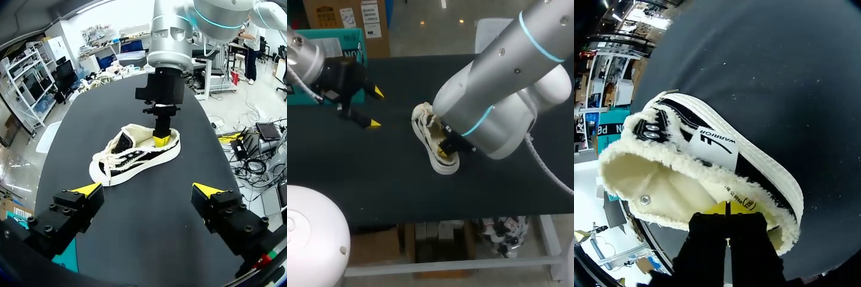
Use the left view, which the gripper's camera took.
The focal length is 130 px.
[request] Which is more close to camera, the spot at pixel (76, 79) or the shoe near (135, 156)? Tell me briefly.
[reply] Looks like the shoe near (135, 156).
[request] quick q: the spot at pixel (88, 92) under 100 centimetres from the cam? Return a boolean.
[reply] True
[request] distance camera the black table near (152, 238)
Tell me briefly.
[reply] It's roughly 22.4 centimetres from the lens.
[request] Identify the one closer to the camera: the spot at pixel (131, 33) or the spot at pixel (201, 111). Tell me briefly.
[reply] Closer: the spot at pixel (201, 111)
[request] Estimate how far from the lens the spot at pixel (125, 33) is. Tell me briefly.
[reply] It's roughly 296.5 centimetres from the lens.
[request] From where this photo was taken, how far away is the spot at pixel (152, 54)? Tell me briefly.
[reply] It's roughly 20.8 centimetres from the lens.
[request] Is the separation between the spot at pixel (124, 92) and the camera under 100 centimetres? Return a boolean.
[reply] True
